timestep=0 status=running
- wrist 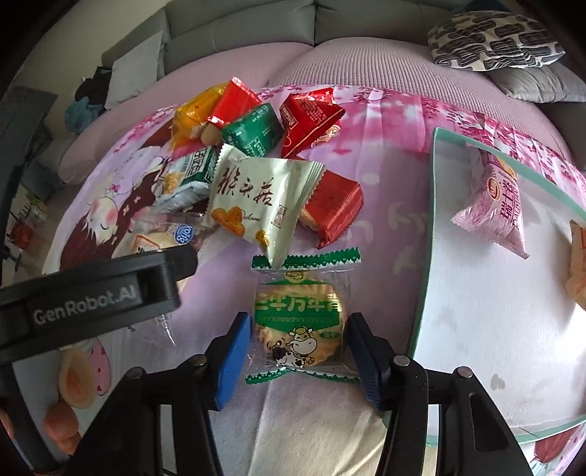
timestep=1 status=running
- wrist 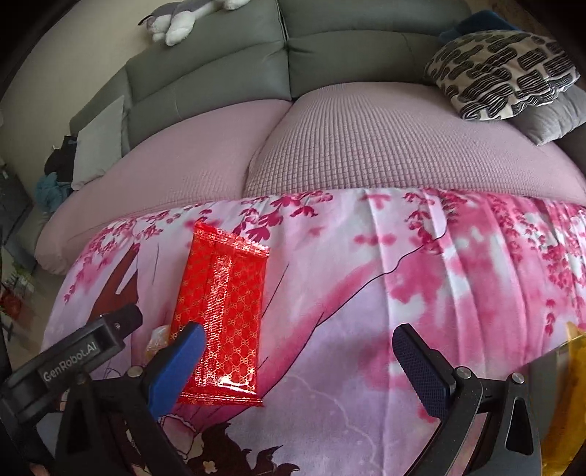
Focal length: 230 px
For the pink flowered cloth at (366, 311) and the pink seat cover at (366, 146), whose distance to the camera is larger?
The pink seat cover
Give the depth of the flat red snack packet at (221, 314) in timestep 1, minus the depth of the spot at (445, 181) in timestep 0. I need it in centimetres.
-3.2 centimeters
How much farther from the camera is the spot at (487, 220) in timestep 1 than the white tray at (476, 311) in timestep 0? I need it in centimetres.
3.8 centimeters
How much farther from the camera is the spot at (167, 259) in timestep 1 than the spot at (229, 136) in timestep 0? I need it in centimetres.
2.6 centimeters
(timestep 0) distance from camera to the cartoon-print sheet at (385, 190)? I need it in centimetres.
16.2 centimeters
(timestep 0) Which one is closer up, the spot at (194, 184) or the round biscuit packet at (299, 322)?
The round biscuit packet at (299, 322)
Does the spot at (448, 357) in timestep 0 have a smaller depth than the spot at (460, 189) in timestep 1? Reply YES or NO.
YES
